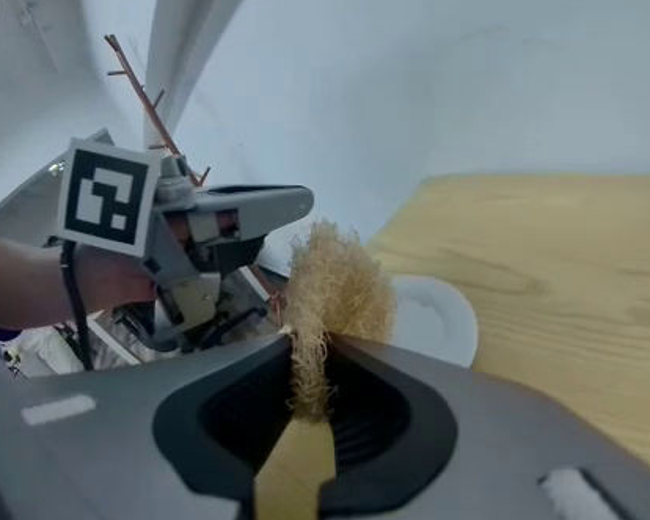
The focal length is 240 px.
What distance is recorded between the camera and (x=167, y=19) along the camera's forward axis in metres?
0.375

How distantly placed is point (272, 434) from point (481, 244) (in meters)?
0.273

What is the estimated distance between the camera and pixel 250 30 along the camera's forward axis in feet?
1.317

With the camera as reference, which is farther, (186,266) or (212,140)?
(212,140)

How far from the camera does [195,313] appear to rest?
0.173 meters

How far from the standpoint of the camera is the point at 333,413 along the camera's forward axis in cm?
10.5

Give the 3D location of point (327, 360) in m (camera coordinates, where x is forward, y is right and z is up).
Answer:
(0.104, 0.001, -0.044)

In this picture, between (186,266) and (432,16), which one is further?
(432,16)

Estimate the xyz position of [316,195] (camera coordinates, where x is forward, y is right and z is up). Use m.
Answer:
(0.742, -0.027, 0.206)

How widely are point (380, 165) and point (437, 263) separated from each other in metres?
0.319

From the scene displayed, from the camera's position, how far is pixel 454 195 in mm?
342

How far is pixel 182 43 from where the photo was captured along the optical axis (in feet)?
1.754

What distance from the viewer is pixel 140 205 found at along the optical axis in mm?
106

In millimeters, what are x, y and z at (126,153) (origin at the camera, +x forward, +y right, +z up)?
(93, -105, 53)

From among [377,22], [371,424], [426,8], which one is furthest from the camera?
[377,22]

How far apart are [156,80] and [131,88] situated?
0.483m

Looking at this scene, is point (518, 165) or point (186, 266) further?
point (518, 165)

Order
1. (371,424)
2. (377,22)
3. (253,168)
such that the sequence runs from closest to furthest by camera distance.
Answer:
(371,424) < (377,22) < (253,168)

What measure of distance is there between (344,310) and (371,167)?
19.05 inches

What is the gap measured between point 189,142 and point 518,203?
150.7 centimetres

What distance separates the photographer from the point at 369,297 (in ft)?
0.404

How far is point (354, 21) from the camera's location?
287 millimetres

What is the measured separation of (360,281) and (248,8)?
663mm
